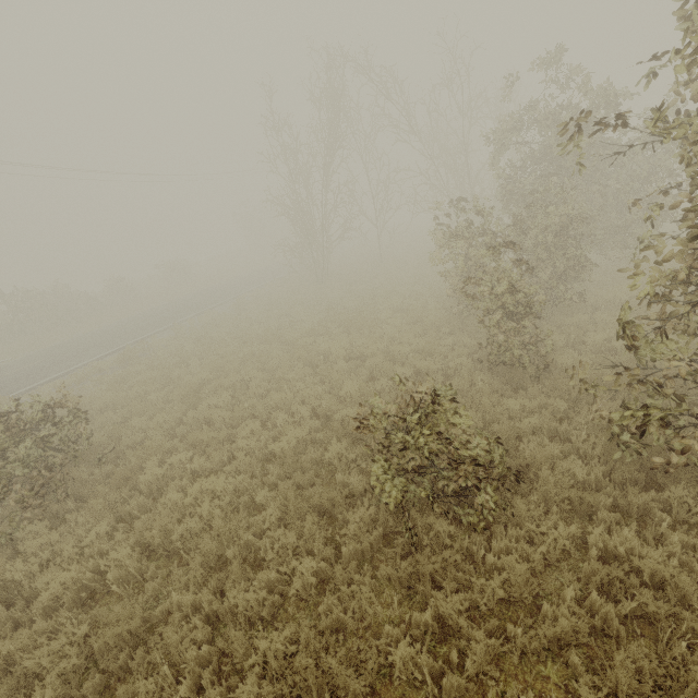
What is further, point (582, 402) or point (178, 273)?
point (178, 273)

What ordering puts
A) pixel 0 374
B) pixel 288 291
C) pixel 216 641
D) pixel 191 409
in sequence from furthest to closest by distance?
pixel 288 291
pixel 0 374
pixel 191 409
pixel 216 641

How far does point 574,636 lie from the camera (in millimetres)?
3674

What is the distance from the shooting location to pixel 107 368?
1500cm

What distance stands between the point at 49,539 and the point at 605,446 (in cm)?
988

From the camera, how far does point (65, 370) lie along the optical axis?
15930 millimetres

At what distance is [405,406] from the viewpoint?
5.46 m

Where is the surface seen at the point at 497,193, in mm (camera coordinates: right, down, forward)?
(5902, -6161, 13836)

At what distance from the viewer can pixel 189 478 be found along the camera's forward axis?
7.34 metres

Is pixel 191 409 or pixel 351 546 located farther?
pixel 191 409

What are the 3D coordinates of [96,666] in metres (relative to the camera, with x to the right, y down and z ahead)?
(-3.27, 4.11, 4.52)

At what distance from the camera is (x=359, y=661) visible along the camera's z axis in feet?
12.6

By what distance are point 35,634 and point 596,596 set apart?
7.32 meters

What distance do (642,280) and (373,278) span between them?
12.6 m

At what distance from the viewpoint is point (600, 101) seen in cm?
1127

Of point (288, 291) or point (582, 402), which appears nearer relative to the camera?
point (582, 402)

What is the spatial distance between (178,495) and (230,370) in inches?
232

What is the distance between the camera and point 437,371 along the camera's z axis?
9828 mm

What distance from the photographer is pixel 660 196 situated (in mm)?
12320

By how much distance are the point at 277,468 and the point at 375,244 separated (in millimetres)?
32369

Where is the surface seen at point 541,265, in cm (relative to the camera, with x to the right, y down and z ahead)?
(596, -258, 1080)

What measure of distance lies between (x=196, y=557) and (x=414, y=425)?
3739 millimetres

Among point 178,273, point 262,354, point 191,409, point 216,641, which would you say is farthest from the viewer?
point 178,273
